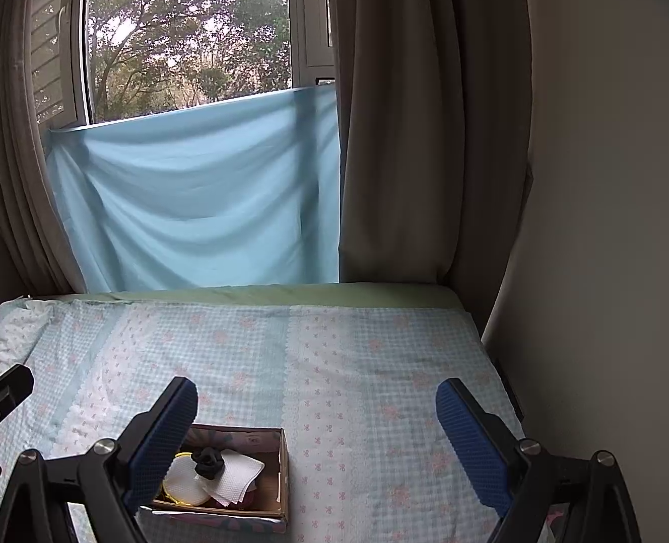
The distance from the camera to the box @ (x=282, y=466) is 43.8 cm.
Measured from the camera, the surface at (x=453, y=84) is 67.7 cm away.
The z-distance from the camera to the surface at (x=541, y=190) is 71.8 cm.
The distance from the surface at (x=541, y=190) to the surface at (x=213, y=208) is 110.3 cm.
Relative to the camera, the surface at (x=397, y=101) sits at a depth of 71.8 cm.
Along the optical axis, the surface at (x=148, y=277) is offset behind the surface at (x=119, y=195) by 21.6 cm.
